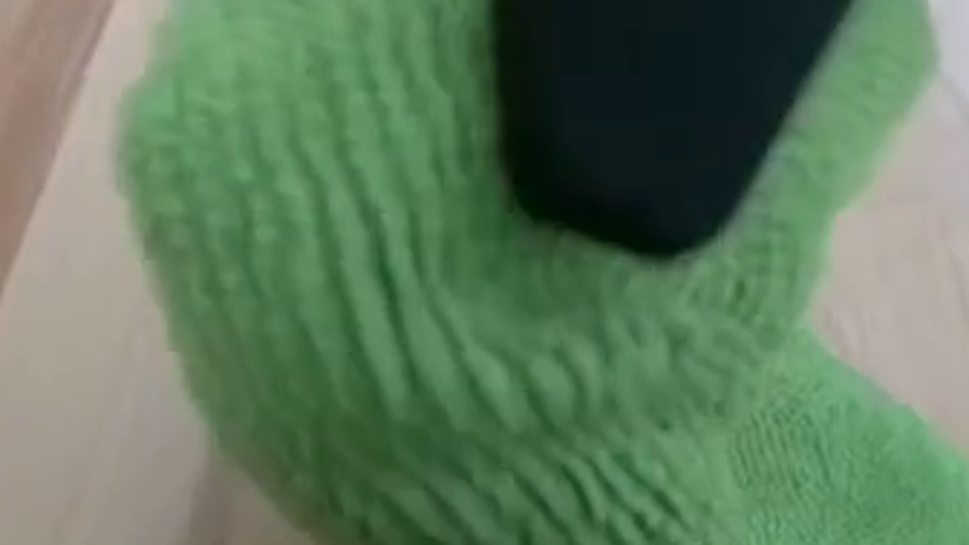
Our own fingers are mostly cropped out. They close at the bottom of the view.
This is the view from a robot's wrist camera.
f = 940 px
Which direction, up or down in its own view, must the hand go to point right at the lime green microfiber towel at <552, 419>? up
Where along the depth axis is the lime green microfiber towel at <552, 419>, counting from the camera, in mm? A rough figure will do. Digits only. 67
